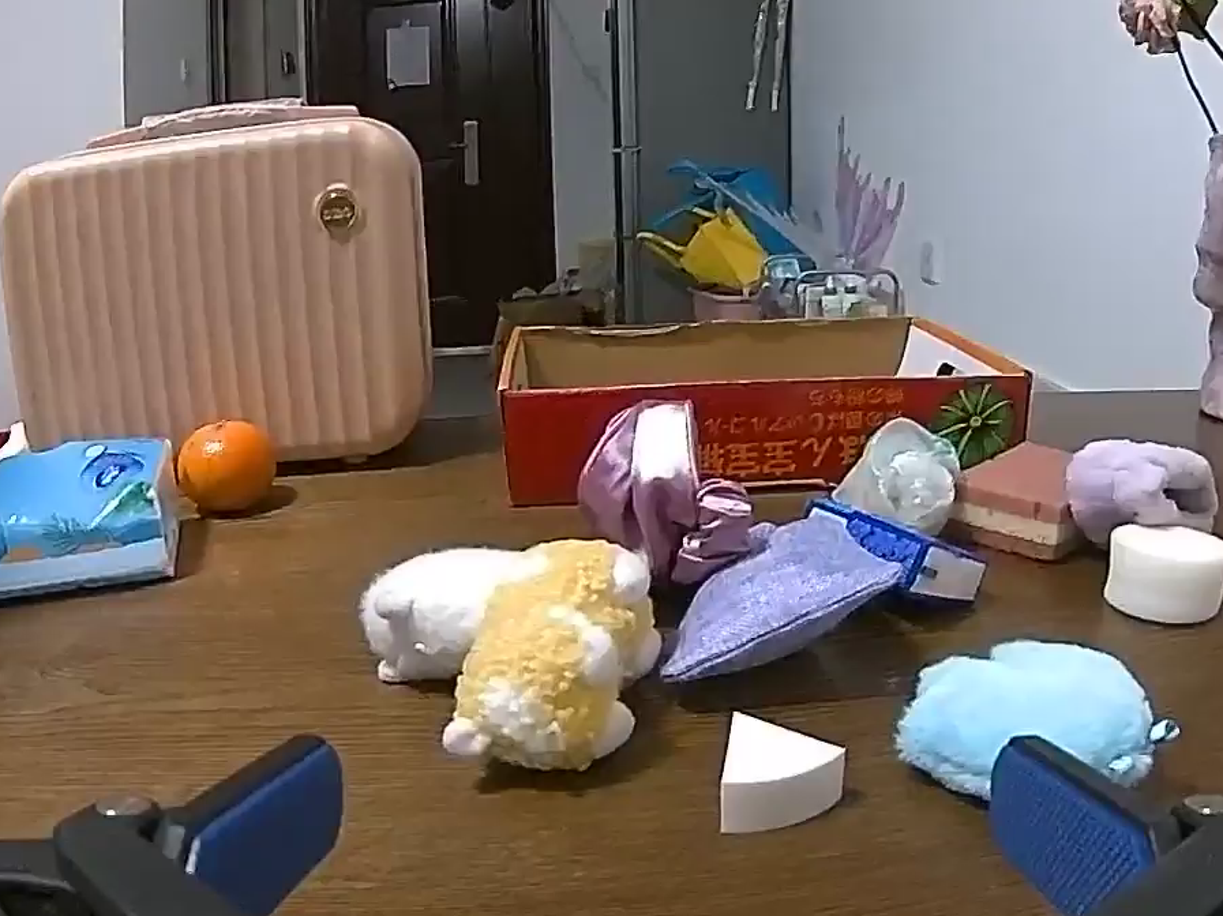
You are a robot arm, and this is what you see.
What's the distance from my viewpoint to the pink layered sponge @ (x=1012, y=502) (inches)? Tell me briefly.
Along the camera's viewing axis, the pink layered sponge @ (x=1012, y=502) is 20.1 in out.

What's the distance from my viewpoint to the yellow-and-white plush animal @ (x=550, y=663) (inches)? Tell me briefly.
Along the camera's viewing axis, the yellow-and-white plush animal @ (x=550, y=663) is 12.8 in out.

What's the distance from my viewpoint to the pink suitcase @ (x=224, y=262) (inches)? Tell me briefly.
Along the camera's viewing axis, the pink suitcase @ (x=224, y=262) is 24.2 in out.

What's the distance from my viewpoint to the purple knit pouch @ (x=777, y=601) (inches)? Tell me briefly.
Along the camera's viewing axis, the purple knit pouch @ (x=777, y=601) is 14.8 in out.

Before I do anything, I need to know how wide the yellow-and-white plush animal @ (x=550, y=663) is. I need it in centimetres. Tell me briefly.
The width across the yellow-and-white plush animal @ (x=550, y=663) works out to 5.2 cm.

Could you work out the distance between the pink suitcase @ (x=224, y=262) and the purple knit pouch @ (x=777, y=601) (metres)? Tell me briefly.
The distance of the pink suitcase @ (x=224, y=262) from the purple knit pouch @ (x=777, y=601) is about 0.453 m.

